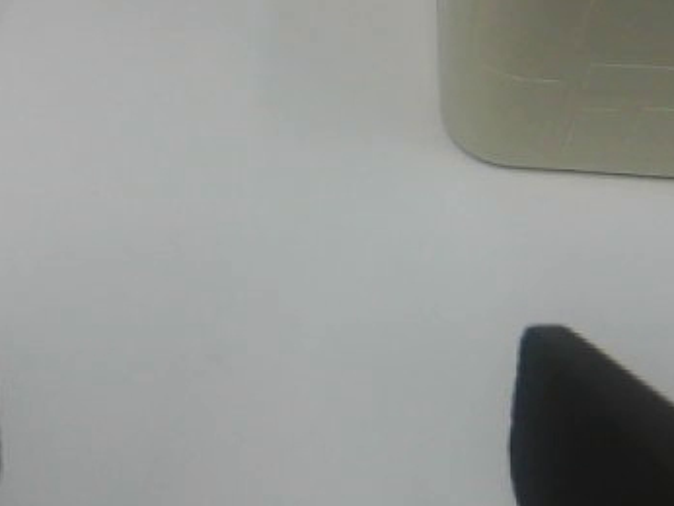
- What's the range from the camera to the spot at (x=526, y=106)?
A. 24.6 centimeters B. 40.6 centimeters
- B
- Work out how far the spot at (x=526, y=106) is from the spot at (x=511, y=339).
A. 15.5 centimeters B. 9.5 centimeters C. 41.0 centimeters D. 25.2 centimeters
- B
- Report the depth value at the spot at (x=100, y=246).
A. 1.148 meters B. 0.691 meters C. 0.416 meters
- C
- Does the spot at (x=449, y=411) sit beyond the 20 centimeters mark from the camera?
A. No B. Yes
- B
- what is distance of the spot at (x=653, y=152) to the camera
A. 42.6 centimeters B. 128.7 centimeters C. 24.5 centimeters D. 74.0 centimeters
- A
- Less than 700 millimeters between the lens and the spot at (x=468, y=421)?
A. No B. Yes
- B
